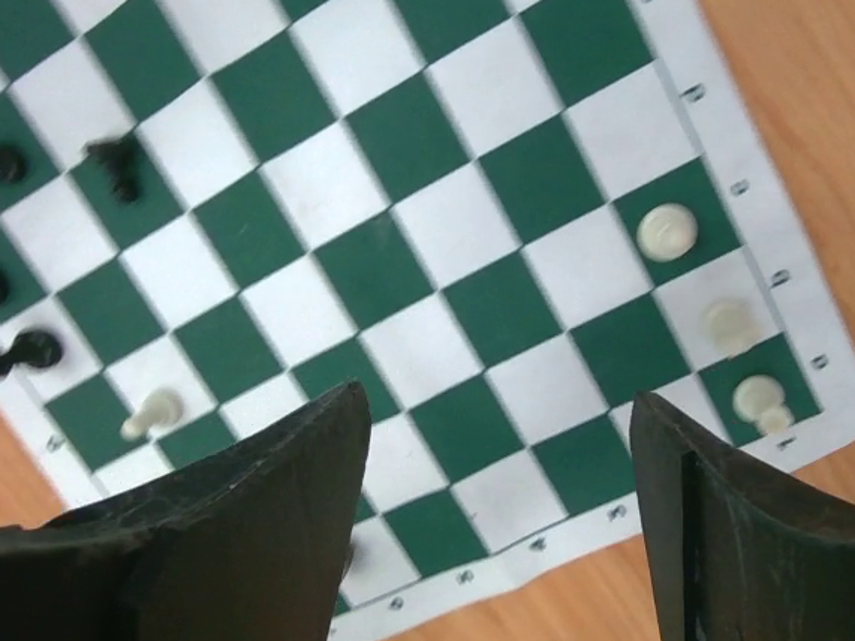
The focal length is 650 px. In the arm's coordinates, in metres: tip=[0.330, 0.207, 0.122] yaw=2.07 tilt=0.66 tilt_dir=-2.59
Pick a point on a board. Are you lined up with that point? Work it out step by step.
Board: pixel (420, 132)
Going straight down, the gripper lands at: (523, 311)
Error right in the image ≈ -0.037 m
Error up in the image ≈ 0.067 m
Image right, in the arm's axes = (cos(yaw), sin(yaw)) = (cos(2.07), sin(2.07)) = (-0.479, 0.878)
Image up, in the arm's axes = (-sin(yaw), cos(yaw)) = (-0.878, -0.479)
Move = error right · image right + error up · image up = -0.037 · (-0.479, 0.878) + 0.067 · (-0.878, -0.479) = (-0.041, -0.065) m
Target = tip + move = (0.330, 0.207) + (-0.041, -0.065) = (0.289, 0.142) m
Length of the move = √((-0.041)² + (-0.065)²) = 0.077 m
Lined up (within 0.02 m)? 0.077 ≥ 0.02, so no
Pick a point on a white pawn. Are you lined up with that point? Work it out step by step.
White pawn: pixel (160, 411)
Going straight down, the gripper lands at: (523, 311)
Error right in the image ≈ -0.156 m
Error up in the image ≈ -0.045 m
Image right, in the arm's axes = (cos(yaw), sin(yaw)) = (cos(2.07), sin(2.07)) = (-0.479, 0.878)
Image up, in the arm's axes = (-sin(yaw), cos(yaw)) = (-0.878, -0.479)
Move = error right · image right + error up · image up = -0.156 · (-0.479, 0.878) + (-0.045) · (-0.878, -0.479) = (0.114, -0.115) m
Target = tip + move = (0.330, 0.207) + (0.114, -0.115) = (0.444, 0.092) m
Length of the move = √(0.114² + (-0.115)²) = 0.162 m
Lined up (within 0.02 m)? 0.162 ≥ 0.02, so no
